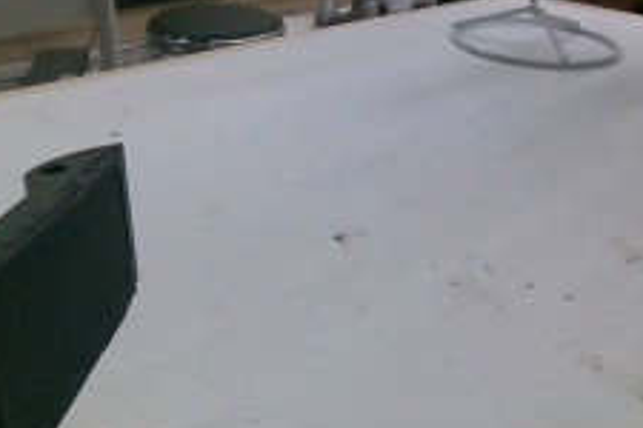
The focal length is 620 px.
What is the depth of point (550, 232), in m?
0.259
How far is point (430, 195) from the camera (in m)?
0.286
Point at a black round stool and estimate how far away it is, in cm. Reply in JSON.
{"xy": [195, 27], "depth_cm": 139.8}
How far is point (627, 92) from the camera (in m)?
0.420
